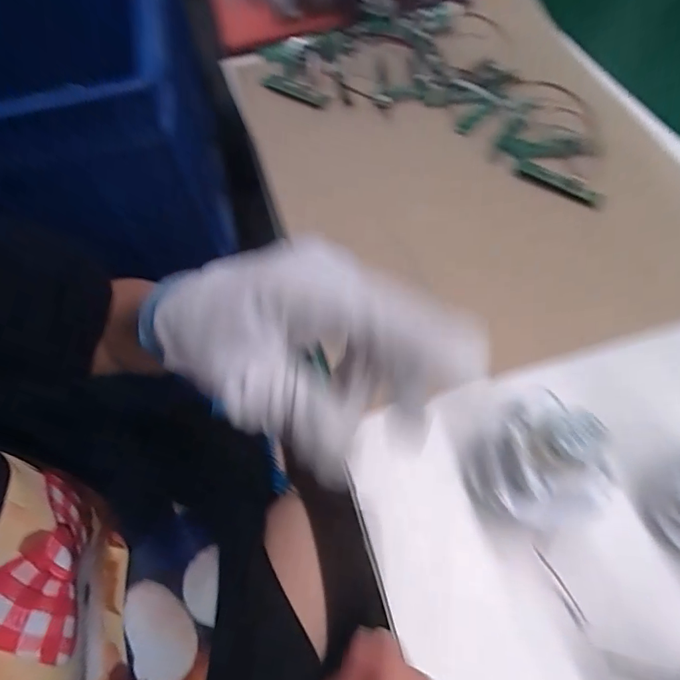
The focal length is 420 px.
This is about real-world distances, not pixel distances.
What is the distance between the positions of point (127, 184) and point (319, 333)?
291 mm

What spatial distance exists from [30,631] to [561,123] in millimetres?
525

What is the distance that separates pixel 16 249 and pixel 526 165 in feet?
1.502

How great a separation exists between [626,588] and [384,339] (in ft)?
0.797

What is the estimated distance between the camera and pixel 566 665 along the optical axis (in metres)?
0.232

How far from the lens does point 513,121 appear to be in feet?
1.329

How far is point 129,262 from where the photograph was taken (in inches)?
15.15

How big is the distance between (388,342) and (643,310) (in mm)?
426

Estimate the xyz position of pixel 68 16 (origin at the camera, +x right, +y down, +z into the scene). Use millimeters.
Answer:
(-193, -230, 298)

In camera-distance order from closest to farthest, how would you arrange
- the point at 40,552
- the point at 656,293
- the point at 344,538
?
the point at 40,552
the point at 344,538
the point at 656,293

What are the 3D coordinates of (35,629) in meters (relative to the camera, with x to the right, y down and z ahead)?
(-0.140, 0.133, 0.193)

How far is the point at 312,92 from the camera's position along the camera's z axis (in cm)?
43.7

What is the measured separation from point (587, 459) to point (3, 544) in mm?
276

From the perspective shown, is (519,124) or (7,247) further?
(519,124)

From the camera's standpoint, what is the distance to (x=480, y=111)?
43.2cm

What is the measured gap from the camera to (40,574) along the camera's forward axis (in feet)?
0.678

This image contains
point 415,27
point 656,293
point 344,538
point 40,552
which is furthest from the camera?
point 415,27

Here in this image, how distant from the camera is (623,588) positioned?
0.832ft

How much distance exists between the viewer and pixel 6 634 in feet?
0.604

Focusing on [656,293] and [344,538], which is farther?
[656,293]

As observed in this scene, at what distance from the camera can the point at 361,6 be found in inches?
19.68

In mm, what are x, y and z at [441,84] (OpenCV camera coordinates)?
(105, -265, 436)

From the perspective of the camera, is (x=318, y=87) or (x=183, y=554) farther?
(x=318, y=87)
